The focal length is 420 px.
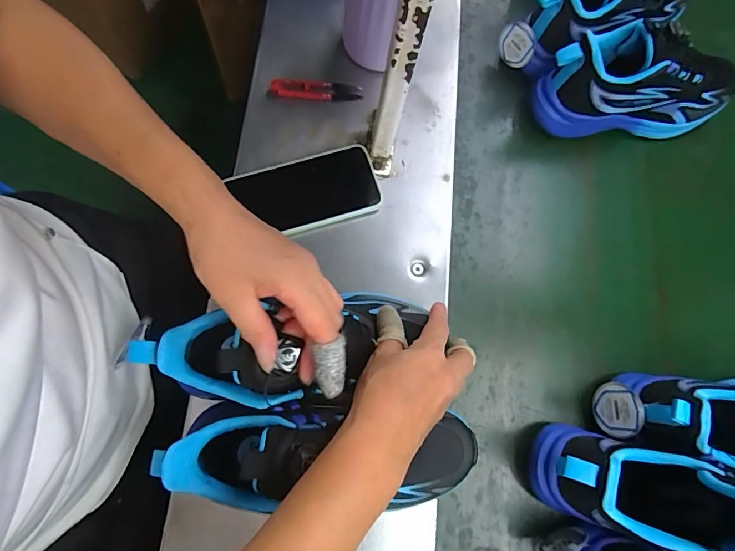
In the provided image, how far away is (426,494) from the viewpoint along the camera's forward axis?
1.153 ft

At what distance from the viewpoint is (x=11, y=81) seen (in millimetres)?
258

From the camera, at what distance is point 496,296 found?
1.520ft

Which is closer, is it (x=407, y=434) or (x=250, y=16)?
(x=407, y=434)

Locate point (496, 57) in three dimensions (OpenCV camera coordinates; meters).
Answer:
(0.163, -0.277, 0.541)

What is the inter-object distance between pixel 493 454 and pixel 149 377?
34.1 cm

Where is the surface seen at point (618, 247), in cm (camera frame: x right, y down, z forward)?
(28.4, -3.2, 49.2)

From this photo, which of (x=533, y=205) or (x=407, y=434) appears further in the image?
(x=533, y=205)

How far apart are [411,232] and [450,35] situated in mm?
273

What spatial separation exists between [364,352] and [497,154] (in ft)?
1.01

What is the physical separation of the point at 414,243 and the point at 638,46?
0.33 m

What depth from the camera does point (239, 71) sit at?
1142mm

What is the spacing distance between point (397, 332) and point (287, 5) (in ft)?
1.43

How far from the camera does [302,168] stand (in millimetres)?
444

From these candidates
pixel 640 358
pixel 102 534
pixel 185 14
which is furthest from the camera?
pixel 185 14

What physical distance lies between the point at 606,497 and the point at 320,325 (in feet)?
0.83

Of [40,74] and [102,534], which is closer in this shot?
[40,74]

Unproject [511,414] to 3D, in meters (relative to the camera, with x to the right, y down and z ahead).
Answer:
(0.146, 0.141, 0.440)

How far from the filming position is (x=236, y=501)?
295 millimetres

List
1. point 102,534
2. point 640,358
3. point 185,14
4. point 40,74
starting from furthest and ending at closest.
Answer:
point 185,14, point 640,358, point 102,534, point 40,74

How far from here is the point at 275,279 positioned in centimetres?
25.4

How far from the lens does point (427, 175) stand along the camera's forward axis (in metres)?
0.47

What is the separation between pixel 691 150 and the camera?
547mm
